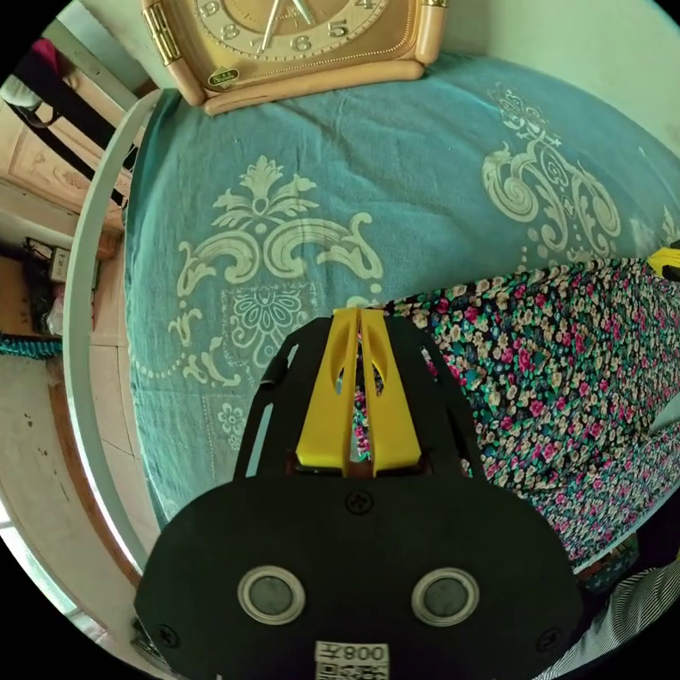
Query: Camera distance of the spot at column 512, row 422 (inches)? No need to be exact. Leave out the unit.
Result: 9
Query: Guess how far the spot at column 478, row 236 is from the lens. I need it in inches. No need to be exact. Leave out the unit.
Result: 9
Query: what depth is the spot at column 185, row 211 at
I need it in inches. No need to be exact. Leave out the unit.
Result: 11
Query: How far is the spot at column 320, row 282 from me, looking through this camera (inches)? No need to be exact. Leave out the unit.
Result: 10
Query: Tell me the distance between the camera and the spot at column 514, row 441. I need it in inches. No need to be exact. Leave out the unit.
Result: 9
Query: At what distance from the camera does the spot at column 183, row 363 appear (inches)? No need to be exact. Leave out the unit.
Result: 11
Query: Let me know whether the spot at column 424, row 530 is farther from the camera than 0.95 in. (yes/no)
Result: yes
